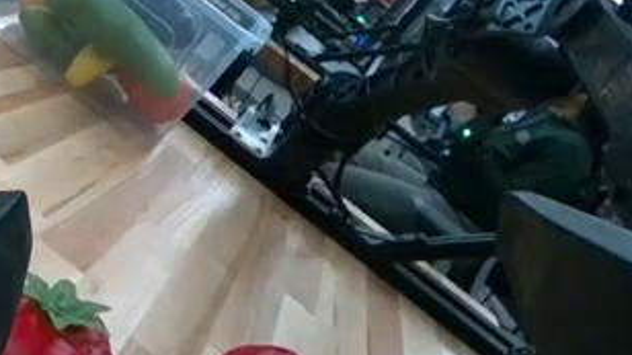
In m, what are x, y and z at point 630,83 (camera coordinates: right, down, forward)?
(0.156, -0.049, 0.358)

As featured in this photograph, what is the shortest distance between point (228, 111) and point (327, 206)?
0.168 metres

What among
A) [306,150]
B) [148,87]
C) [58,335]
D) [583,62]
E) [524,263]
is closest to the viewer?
[524,263]

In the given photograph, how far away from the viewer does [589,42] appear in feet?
1.340

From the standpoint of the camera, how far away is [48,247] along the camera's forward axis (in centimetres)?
40.1

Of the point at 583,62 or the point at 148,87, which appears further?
the point at 148,87

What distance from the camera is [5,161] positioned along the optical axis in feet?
1.440

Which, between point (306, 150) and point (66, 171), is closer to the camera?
point (66, 171)

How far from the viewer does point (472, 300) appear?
2.967ft

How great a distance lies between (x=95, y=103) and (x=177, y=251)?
18.9cm

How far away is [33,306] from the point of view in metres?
0.253

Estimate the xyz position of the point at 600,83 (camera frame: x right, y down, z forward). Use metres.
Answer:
(0.150, -0.052, 0.380)

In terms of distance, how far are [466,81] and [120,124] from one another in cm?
31.5

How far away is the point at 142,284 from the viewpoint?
1.464 ft

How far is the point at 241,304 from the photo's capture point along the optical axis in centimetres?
51.9

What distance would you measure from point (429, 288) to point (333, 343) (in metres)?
0.272

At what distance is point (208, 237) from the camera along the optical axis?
572mm

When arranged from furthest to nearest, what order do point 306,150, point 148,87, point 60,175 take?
point 306,150 → point 148,87 → point 60,175

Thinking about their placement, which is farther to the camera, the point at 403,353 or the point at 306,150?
the point at 306,150

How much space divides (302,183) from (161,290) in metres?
0.347

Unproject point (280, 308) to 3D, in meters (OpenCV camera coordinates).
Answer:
(-0.032, 0.106, 0.557)

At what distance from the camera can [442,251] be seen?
0.791 metres

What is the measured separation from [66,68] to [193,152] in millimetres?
169
